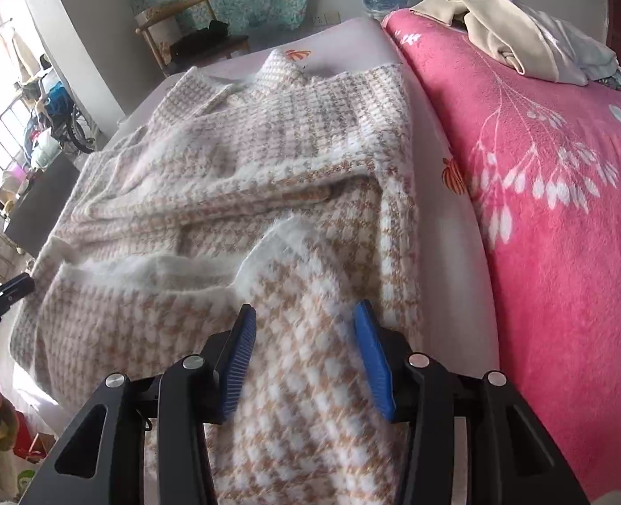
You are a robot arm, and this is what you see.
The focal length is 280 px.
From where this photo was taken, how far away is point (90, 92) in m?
That's 0.993m.
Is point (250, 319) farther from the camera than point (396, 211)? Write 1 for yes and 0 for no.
0
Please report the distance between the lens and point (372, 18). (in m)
I'd say 0.405m.
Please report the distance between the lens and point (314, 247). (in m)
0.136m or so.
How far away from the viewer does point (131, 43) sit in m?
It's roughly 1.023m from the lens.
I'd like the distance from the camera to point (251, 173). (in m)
It's 0.191m away.
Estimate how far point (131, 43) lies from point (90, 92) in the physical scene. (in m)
They're about 0.397m apart.
